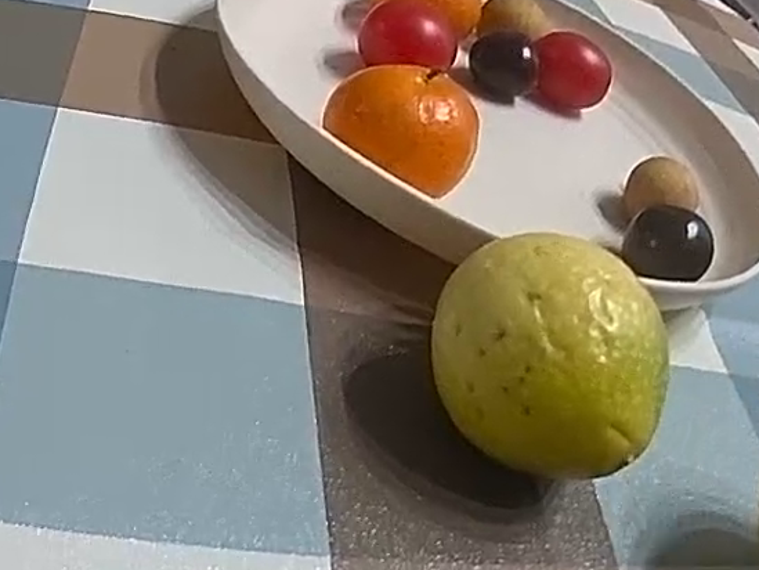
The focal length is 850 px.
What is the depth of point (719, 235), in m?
0.26
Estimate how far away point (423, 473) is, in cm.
17.3
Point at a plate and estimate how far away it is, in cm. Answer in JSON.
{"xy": [289, 0], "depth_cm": 28.5}
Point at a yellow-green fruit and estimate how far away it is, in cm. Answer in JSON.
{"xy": [550, 350], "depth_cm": 14.9}
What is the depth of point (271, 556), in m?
0.15
